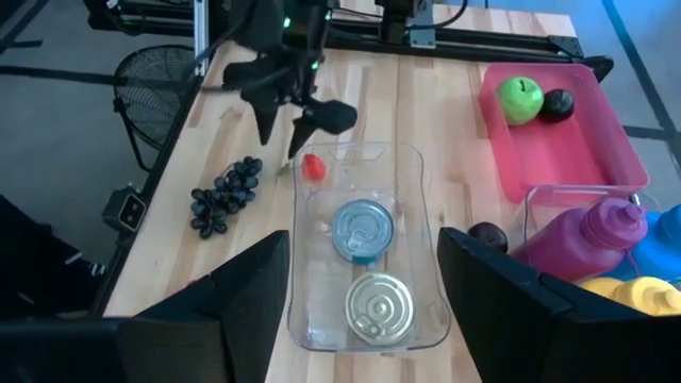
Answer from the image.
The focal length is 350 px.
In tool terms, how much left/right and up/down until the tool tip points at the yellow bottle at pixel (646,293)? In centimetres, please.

right 25.1 centimeters, down 12.9 centimeters

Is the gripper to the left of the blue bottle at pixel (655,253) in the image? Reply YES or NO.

YES

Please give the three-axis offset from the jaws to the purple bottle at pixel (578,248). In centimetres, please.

right 23.8 centimeters, down 12.7 centimeters, forward 21.7 centimeters

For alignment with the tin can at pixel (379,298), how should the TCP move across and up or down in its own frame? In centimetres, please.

right 3.7 centimeters, down 21.6 centimeters

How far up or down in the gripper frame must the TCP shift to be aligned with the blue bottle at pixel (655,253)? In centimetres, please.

down 13.2 centimeters

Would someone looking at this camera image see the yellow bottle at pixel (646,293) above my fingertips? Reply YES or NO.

NO

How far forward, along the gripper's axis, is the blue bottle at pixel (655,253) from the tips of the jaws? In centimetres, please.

21.4 centimeters

